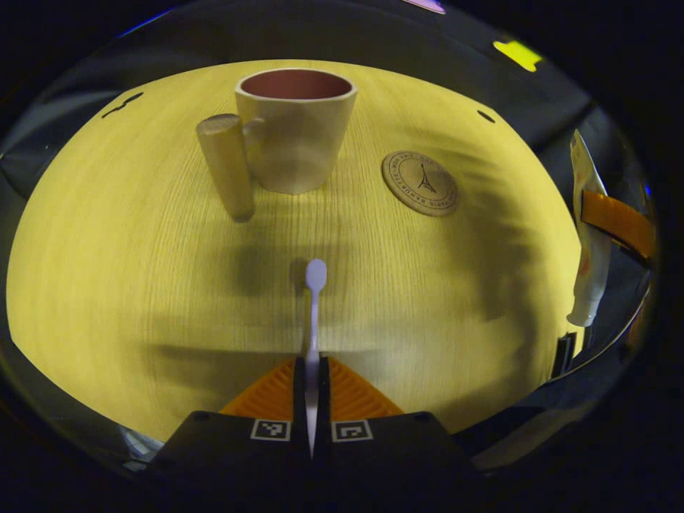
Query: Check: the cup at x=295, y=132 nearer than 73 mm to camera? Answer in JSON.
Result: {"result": false}
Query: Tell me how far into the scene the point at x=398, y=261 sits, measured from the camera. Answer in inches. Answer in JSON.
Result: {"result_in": 7.3}
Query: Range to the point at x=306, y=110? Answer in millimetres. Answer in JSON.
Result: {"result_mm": 95}
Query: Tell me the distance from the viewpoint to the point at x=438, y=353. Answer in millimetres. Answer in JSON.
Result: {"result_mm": 169}
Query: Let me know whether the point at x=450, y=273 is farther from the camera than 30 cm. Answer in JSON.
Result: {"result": false}
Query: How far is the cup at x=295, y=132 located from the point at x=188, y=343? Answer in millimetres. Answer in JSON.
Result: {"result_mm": 179}
